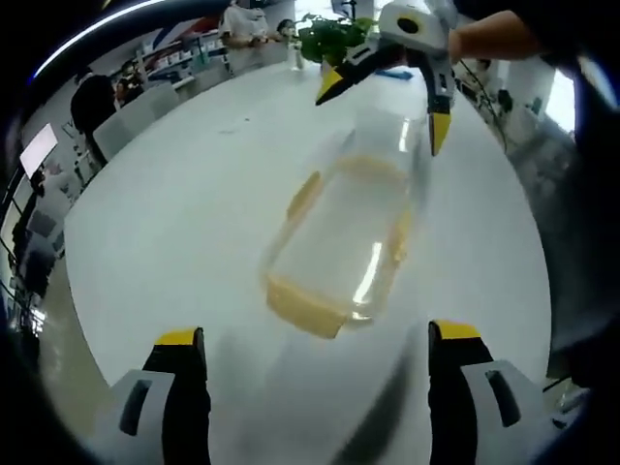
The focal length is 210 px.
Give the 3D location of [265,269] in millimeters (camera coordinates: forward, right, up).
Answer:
(177, -45, -33)

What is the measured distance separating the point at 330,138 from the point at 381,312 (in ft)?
0.88

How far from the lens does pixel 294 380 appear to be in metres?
0.12

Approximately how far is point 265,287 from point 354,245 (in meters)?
0.09

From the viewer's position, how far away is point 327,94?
8.17 inches

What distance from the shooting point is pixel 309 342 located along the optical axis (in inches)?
5.50

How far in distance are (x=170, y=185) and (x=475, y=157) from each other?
542 millimetres

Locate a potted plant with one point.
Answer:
(334, 37)

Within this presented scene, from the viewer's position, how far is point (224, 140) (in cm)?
33.0

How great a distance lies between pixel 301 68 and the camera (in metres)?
0.75

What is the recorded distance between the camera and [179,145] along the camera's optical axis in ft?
1.16

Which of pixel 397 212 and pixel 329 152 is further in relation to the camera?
pixel 329 152

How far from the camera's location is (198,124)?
416mm

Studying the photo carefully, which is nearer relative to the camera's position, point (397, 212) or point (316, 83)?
point (397, 212)

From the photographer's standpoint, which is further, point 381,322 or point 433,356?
point 381,322

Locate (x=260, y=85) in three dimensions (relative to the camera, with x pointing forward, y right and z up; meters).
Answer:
(0.594, -0.207, 0.538)

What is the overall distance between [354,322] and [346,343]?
0.02 metres

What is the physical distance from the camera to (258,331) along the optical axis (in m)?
0.14
